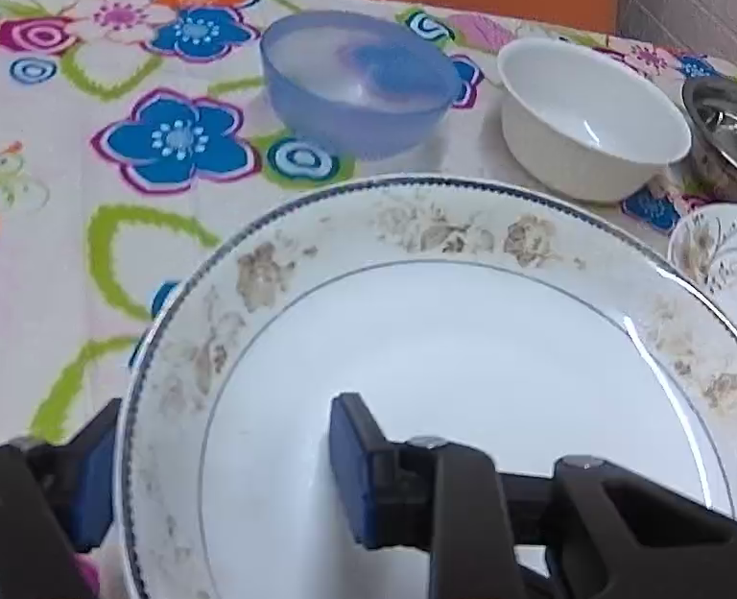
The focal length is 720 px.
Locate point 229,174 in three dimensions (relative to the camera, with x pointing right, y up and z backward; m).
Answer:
(-0.064, 0.058, -0.322)

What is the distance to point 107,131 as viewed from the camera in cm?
32.3

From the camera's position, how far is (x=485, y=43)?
477 mm

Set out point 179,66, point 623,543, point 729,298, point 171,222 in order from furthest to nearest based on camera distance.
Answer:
1. point 179,66
2. point 729,298
3. point 171,222
4. point 623,543

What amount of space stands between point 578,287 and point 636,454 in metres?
0.050

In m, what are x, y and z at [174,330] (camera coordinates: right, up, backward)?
(-0.040, -0.007, -0.143)

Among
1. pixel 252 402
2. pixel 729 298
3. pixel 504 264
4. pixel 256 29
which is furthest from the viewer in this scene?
pixel 256 29

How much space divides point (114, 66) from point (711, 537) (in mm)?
369

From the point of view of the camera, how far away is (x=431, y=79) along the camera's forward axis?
0.357 metres

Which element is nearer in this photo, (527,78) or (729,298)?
(729,298)

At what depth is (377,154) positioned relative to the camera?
1.122 feet

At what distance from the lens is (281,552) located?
0.456 feet

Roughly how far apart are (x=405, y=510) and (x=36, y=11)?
407mm

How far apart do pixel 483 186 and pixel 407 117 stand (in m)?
0.129

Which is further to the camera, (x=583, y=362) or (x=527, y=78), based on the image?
(x=527, y=78)

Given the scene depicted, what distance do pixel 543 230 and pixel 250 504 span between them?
0.361 ft

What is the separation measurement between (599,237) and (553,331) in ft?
0.098

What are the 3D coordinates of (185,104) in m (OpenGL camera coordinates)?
(-0.093, 0.101, -0.351)

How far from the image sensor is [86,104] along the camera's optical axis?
1.089ft

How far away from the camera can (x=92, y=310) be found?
25.2 cm

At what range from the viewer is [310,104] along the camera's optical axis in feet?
1.010

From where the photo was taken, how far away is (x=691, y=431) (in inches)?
7.24

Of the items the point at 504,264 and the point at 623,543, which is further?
the point at 504,264
